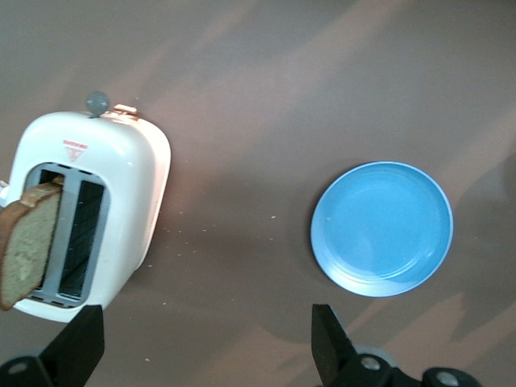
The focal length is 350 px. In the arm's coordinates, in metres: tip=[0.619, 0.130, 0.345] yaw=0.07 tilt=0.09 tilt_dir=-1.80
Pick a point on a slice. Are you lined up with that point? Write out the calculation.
Slice: pixel (15, 252)
Spot straight below the gripper: (230, 177)
Error right in the image ~ -0.182 m
Error up in the image ~ -0.023 m
Image right, in the arm's axes = (cos(yaw), sin(yaw)) = (cos(0.07), sin(0.07)) = (0.998, 0.070)
Image up, in the arm's axes = (-sin(yaw), cos(yaw)) = (-0.070, 0.998)
Move = error right * image right + error up * image up = -0.182 * (0.998, 0.070) + (-0.023) * (-0.070, 0.998) = (-0.180, -0.036) m
Goal = tip + move = (0.619, 0.130) + (-0.180, -0.036) = (0.439, 0.094) m
Distance to move = sqrt((-0.180)**2 + (-0.036)**2) = 0.184 m
Lined up (within 0.02 m)? 0.184 >= 0.02, so no
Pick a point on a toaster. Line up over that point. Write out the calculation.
Toaster: pixel (111, 155)
Spot straight below the gripper: (230, 177)
Error right in the image ~ -0.111 m
Error up in the image ~ 0.054 m
Image right, in the arm's axes = (cos(yaw), sin(yaw)) = (cos(0.07), sin(0.07)) = (0.998, 0.070)
Image up, in the arm's axes = (-sin(yaw), cos(yaw)) = (-0.070, 0.998)
Move = error right * image right + error up * image up = -0.111 * (0.998, 0.070) + 0.054 * (-0.070, 0.998) = (-0.115, 0.046) m
Goal = tip + move = (0.619, 0.130) + (-0.115, 0.046) = (0.504, 0.176) m
Distance to move = sqrt((-0.115)**2 + 0.046**2) = 0.124 m
Lined up already (within 0.02 m)? 0.124 >= 0.02, so no
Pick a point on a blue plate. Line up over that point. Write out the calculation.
Blue plate: pixel (383, 222)
Spot straight below the gripper: (230, 177)
Error right in the image ~ 0.224 m
Error up in the image ~ -0.070 m
Image right, in the arm's axes = (cos(yaw), sin(yaw)) = (cos(0.07), sin(0.07)) = (0.998, 0.070)
Image up, in the arm's axes = (-sin(yaw), cos(yaw)) = (-0.070, 0.998)
Move = error right * image right + error up * image up = 0.224 * (0.998, 0.070) + (-0.070) * (-0.070, 0.998) = (0.228, -0.054) m
Goal = tip + move = (0.619, 0.130) + (0.228, -0.054) = (0.847, 0.076) m
Distance to move = sqrt(0.228**2 + (-0.054)**2) = 0.234 m
Lined up already (within 0.02 m)? 0.234 >= 0.02, so no
